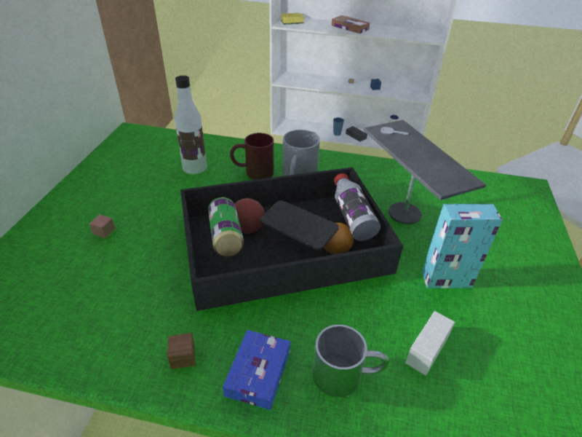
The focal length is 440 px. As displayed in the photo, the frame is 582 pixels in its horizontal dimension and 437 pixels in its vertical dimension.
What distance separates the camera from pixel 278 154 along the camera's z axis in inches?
45.55

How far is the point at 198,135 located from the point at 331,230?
41.2 cm

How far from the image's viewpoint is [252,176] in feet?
3.491

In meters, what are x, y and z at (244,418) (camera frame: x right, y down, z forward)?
(-0.067, 0.285, 0.628)

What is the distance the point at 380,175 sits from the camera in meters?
1.095

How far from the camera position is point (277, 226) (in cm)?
85.1

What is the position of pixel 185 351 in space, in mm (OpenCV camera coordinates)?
(-160, 201, 666)

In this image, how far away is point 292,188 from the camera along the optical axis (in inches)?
38.30

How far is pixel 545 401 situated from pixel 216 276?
1.771 ft

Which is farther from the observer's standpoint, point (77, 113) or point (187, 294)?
point (77, 113)

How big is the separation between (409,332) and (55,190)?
83.5 centimetres

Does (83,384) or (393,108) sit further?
(393,108)

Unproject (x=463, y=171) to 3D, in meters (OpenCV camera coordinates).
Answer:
(0.328, -0.089, 0.835)

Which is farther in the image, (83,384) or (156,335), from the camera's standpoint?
(156,335)

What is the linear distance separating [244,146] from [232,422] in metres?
0.619

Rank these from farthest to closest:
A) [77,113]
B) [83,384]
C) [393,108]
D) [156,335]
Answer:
1. [393,108]
2. [77,113]
3. [156,335]
4. [83,384]

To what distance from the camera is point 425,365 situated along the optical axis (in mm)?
671

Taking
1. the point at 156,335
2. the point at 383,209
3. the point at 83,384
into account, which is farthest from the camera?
the point at 383,209

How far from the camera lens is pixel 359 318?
0.765 m

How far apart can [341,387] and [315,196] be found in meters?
0.473

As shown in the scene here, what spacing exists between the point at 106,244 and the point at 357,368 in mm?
562

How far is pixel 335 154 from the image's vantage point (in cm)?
116.4

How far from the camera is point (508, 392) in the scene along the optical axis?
0.668 meters
